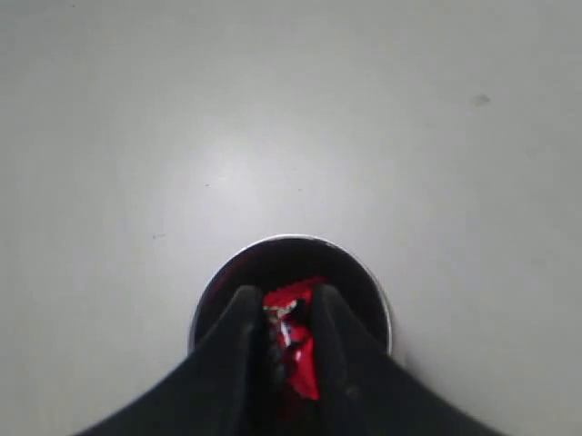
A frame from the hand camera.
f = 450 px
Q1. Tell me the distance from the viewpoint to the surface at x=169, y=169.
Options: 41.6 cm | 28.7 cm | 60.2 cm | 87.2 cm
A1. 28.7 cm

Q2. Tell me the distance from the viewpoint to the surface at x=442, y=310.
Options: 11.9 cm | 21.1 cm
A2. 21.1 cm

Q3. Tell me the distance from the viewpoint to the surface at x=259, y=110.
Options: 13.6 cm | 29.6 cm | 2.9 cm | 6.3 cm
A3. 29.6 cm

